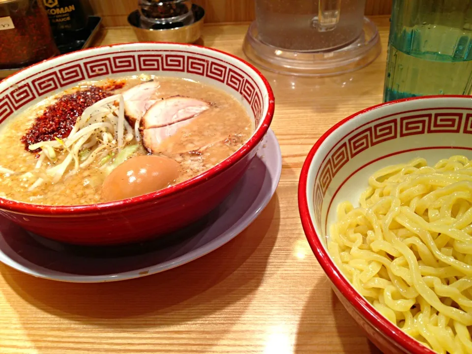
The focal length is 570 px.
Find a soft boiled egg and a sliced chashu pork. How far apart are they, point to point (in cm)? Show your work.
Soft boiled egg: at (139, 177), depth ≈ 36.0 cm
Sliced chashu pork: at (168, 119), depth ≈ 43.8 cm
Gap in the image plane ≈ 4.5 cm
Depth gap = 43.8 - 36.0 = 7.8 cm
Distance = sqrt(gap in the image plane^2 + depth gap^2) = sqrt(4.5^2 + 7.8^2) = 9.0 cm
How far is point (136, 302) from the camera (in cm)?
35.1
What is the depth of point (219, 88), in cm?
46.4
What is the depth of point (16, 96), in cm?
44.6
